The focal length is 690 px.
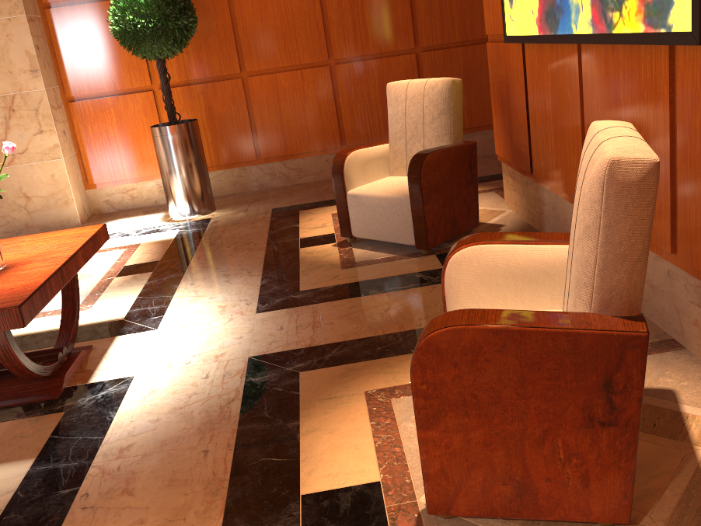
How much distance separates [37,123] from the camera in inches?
231

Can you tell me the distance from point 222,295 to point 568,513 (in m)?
2.51

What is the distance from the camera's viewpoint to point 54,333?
3.70 m

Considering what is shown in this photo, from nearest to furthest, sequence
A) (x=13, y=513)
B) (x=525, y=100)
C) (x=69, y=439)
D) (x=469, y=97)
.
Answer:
1. (x=13, y=513)
2. (x=69, y=439)
3. (x=525, y=100)
4. (x=469, y=97)

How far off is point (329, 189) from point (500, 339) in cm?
460

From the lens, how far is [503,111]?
4.36 meters

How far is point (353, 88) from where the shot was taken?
6283 mm

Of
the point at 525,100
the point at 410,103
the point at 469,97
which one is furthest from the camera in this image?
the point at 469,97

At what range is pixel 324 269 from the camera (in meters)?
4.06

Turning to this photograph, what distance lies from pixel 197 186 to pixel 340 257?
2.03 metres

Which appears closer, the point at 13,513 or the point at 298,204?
the point at 13,513

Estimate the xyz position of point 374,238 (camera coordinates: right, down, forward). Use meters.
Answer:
(0.15, -0.15, 4.27)

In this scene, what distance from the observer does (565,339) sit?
1602mm

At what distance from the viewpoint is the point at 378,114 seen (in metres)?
6.37

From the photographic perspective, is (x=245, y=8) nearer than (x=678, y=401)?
No

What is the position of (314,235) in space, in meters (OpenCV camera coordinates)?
(-0.25, -0.20, 4.79)

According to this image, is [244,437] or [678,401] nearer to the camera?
[678,401]

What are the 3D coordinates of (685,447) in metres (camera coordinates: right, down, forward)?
(1.00, 0.55, 2.04)

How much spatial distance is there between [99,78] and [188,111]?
807 millimetres

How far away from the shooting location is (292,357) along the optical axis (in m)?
3.01

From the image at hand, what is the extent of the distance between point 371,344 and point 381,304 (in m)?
0.44

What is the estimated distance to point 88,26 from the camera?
19.6 ft

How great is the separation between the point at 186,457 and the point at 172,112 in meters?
3.90
